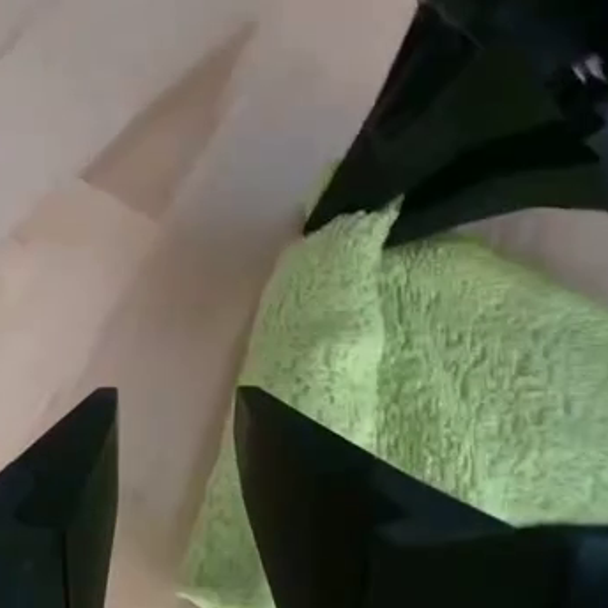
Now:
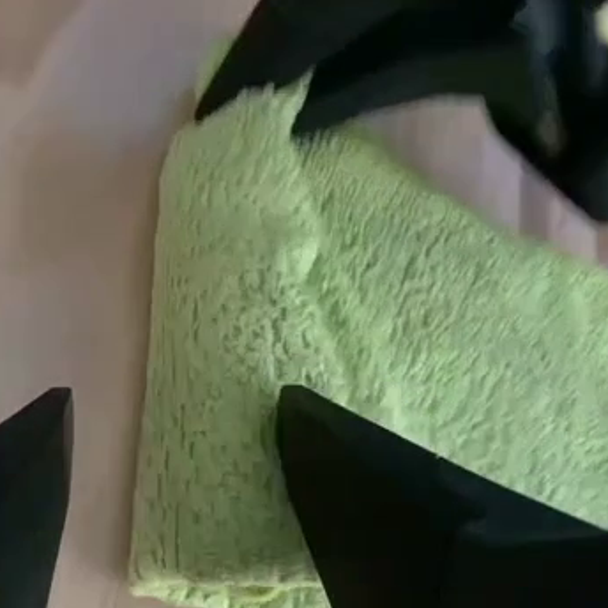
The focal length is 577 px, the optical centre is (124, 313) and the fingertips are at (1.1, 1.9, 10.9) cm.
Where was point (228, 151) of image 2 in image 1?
[309, 263]
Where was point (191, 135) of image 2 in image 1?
[295, 248]
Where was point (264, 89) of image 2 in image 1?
[354, 215]
